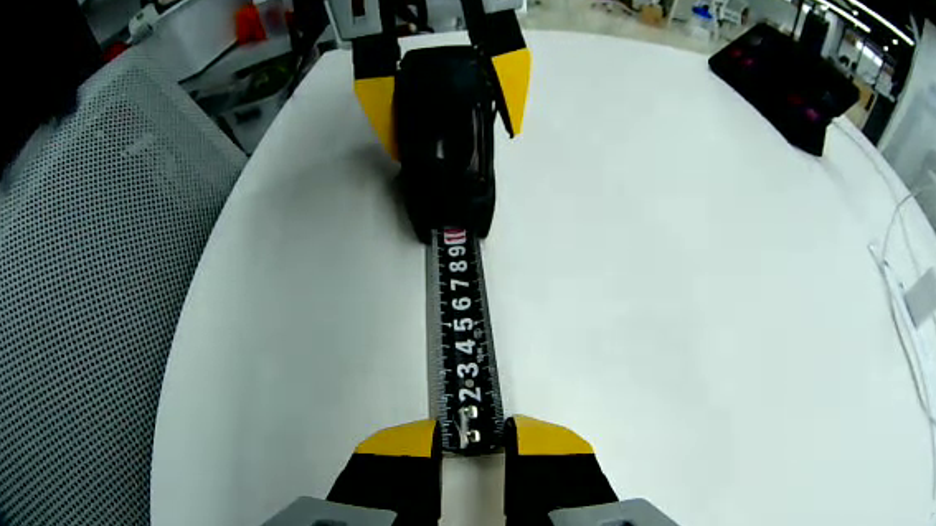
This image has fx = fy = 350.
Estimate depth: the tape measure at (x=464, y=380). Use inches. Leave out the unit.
4.9
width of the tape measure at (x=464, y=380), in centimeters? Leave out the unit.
2.6
